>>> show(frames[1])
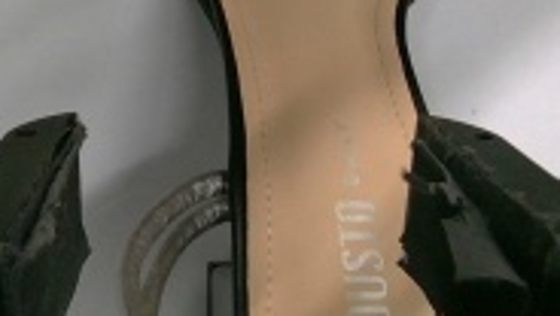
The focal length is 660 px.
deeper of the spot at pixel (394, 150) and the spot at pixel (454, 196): spot at pixel (394, 150)
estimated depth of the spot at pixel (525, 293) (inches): 3.1
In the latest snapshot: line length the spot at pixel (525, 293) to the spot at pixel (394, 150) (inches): 3.0
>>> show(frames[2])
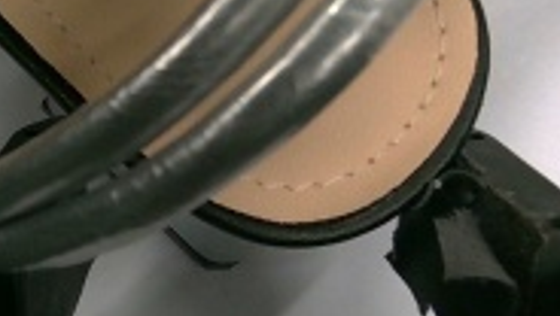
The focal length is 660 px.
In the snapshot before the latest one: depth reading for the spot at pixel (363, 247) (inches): 5.5
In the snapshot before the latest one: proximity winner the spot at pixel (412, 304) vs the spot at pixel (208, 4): spot at pixel (412, 304)
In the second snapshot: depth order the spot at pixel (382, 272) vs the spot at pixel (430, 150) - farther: spot at pixel (382, 272)
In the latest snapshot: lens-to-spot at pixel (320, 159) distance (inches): 3.2
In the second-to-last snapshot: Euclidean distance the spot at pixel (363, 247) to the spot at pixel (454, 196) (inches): 1.9
